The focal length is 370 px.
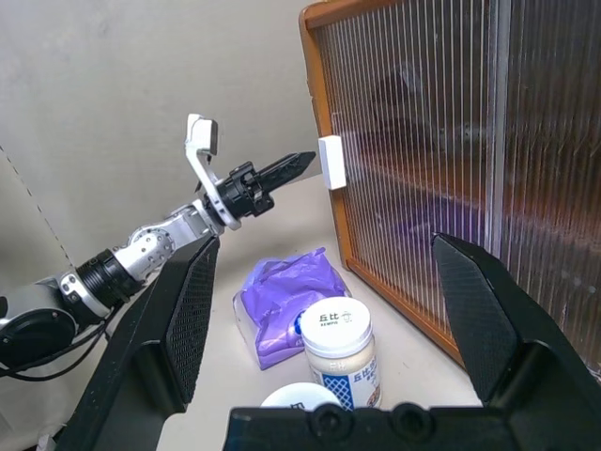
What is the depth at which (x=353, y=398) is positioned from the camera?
270mm

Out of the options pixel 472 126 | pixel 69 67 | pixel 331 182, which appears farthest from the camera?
pixel 69 67

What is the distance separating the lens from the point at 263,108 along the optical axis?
2.919 feet

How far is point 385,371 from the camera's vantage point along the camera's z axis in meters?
0.322

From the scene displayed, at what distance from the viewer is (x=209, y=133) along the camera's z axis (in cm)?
41.0

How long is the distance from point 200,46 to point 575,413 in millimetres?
910

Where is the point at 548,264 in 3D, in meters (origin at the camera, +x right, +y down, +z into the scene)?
(0.141, 0.022, 0.203)

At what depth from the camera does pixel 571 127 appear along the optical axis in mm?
170

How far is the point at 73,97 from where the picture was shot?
798mm

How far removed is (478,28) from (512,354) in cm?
18.8

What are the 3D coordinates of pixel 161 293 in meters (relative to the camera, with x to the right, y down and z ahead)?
(-0.028, 0.014, 0.078)

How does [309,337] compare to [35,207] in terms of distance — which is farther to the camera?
[35,207]

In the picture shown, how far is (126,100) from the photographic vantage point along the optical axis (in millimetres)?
823

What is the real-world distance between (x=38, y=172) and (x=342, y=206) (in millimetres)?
765

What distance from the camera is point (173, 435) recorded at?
31.4 cm

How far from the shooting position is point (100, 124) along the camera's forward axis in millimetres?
827

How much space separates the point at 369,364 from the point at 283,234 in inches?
12.66

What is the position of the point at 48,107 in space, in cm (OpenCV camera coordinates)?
(-53.6, -25.5, 79.4)

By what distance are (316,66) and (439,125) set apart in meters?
0.164

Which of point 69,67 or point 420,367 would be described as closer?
point 420,367

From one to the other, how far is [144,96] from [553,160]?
83.9cm

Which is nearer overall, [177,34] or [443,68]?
[443,68]

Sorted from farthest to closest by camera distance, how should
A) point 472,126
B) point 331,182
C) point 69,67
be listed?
point 69,67
point 331,182
point 472,126
